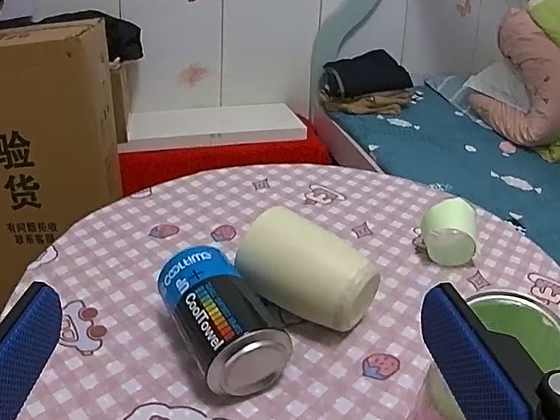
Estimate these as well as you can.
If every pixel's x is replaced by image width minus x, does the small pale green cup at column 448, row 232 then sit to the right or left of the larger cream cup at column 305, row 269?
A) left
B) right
A

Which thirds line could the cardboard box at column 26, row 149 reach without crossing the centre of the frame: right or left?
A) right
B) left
B

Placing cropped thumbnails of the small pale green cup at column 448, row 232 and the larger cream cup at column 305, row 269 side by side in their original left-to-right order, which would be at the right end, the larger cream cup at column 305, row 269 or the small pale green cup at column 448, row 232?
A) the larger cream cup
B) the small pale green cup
B

